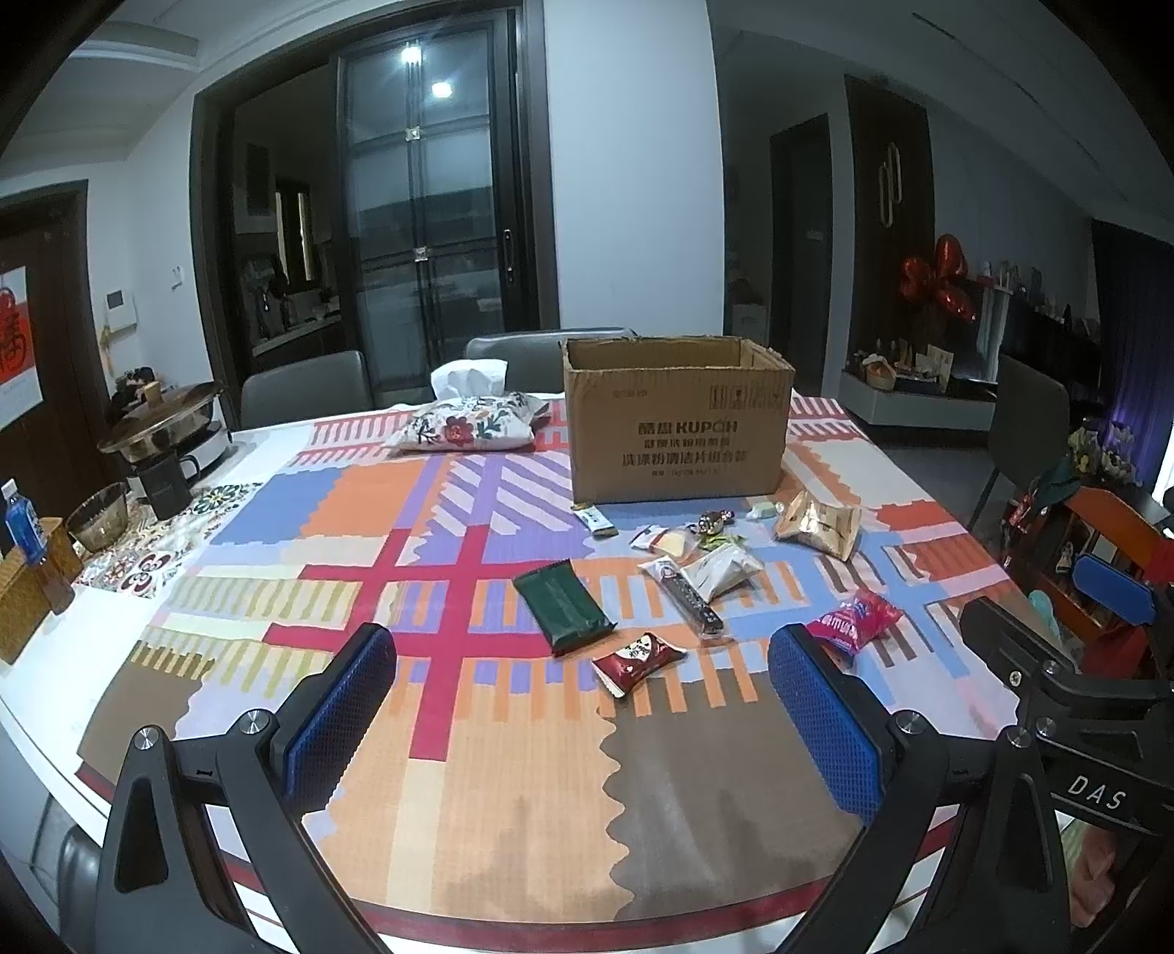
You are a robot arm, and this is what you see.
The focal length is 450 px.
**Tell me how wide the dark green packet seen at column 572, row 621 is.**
1.9 inches

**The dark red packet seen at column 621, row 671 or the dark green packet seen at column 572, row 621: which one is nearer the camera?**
the dark red packet

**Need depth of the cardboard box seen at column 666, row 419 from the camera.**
17.1 inches

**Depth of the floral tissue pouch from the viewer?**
23.9 inches

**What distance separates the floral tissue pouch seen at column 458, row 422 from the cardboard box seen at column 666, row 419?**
12.2 inches

